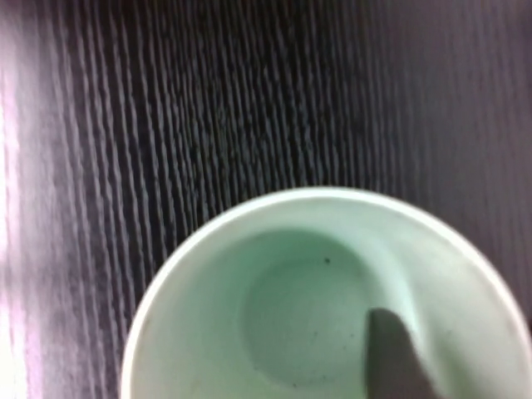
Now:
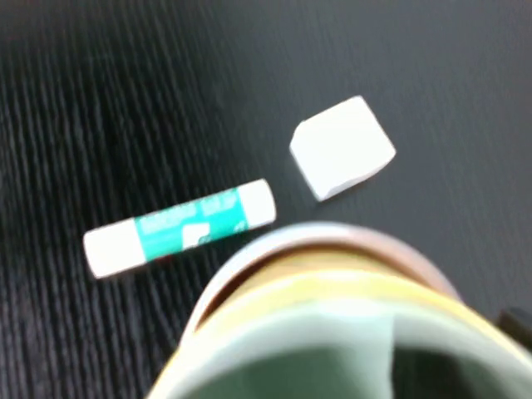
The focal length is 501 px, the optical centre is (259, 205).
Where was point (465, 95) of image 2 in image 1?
out of view
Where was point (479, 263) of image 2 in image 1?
out of view
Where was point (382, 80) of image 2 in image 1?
out of view
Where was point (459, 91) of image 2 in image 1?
out of view
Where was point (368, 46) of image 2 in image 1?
out of view
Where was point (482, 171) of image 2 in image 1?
out of view
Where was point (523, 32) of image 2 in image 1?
out of view
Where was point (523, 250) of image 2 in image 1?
out of view
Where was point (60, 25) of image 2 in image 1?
out of view
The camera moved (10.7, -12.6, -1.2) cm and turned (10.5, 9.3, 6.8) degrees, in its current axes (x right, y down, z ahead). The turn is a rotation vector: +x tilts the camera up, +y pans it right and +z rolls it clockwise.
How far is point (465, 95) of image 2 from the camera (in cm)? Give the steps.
Match in image 1: out of view, so can't triangulate
Estimated depth ~ 29.4 cm
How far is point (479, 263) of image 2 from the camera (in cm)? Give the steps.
Match in image 1: out of view, so can't triangulate
Estimated depth ~ 26.9 cm
